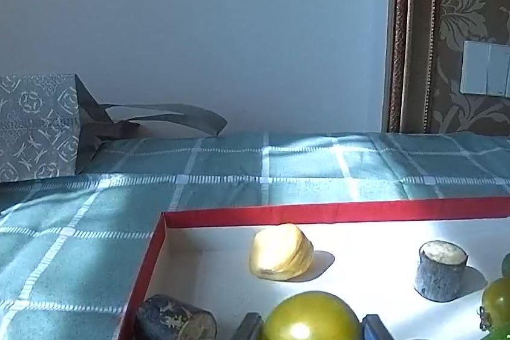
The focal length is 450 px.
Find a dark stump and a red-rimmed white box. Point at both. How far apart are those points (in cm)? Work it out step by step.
Dark stump: pixel (440, 269), depth ≈ 28.2 cm
Red-rimmed white box: pixel (449, 209), depth ≈ 36.8 cm
Offset across the image ≈ 5.1 cm
Depth offset = 36.8 - 28.2 = 8.6 cm
Total distance = sqrt(offset across the image^2 + depth offset^2) = sqrt(5.1^2 + 8.6^2) = 10.0 cm
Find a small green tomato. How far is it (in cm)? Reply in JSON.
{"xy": [507, 299], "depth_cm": 25.4}
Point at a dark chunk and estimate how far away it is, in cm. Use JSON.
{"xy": [173, 325], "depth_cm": 21.8}
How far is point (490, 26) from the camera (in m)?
0.665
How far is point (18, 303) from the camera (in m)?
0.272
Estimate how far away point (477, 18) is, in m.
0.658
